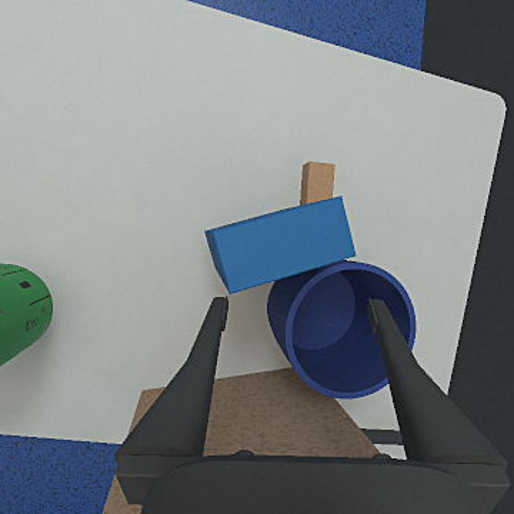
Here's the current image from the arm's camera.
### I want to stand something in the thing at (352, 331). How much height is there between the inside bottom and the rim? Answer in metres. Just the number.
0.092

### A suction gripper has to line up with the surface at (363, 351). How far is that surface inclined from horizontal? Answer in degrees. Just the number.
87

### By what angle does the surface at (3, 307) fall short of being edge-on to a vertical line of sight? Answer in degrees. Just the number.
0

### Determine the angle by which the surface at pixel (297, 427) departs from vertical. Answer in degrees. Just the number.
0

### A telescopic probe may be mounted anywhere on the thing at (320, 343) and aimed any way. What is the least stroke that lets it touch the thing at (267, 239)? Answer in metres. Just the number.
0.013

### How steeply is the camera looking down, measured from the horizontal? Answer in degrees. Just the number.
80

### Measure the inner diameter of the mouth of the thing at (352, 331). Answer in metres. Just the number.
0.092

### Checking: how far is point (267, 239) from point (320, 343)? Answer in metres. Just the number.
0.200

